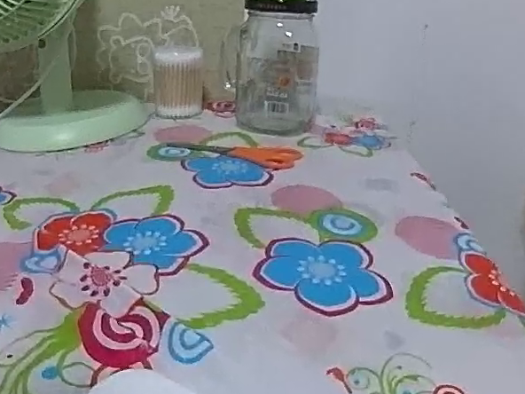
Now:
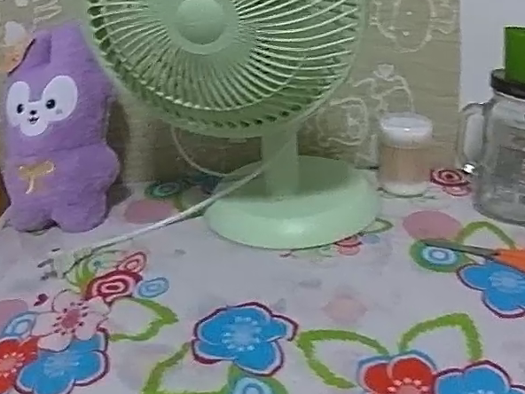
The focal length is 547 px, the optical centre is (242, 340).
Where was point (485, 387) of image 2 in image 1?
[154, 230]
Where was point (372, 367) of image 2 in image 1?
[58, 218]
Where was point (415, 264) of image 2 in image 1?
[146, 157]
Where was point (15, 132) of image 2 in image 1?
out of view
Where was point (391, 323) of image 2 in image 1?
[96, 192]
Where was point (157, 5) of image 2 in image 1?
out of view
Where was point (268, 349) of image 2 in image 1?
out of view
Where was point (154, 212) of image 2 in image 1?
out of view
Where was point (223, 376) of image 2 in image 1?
out of view
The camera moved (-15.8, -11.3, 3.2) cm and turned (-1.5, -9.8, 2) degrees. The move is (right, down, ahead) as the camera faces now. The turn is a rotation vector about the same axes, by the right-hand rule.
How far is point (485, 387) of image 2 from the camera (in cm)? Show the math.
Same point in image 1: (154, 230)
Lens distortion: too large to triangulate
Depth ≈ 33.0 cm
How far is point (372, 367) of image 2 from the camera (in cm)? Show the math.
Same point in image 1: (58, 218)
Lens distortion: too large to triangulate
Depth ≈ 35.7 cm
